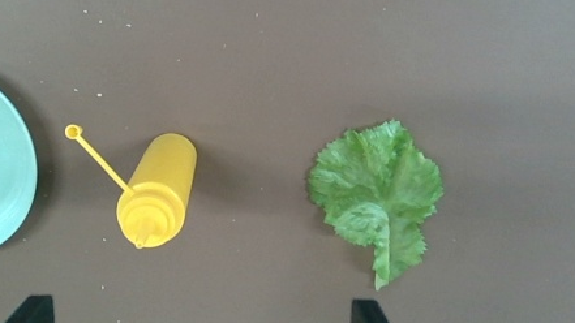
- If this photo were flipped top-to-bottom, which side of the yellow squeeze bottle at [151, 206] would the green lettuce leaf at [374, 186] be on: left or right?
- right
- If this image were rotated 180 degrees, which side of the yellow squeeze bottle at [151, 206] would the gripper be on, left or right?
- left
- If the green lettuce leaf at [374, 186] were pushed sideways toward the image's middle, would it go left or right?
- left
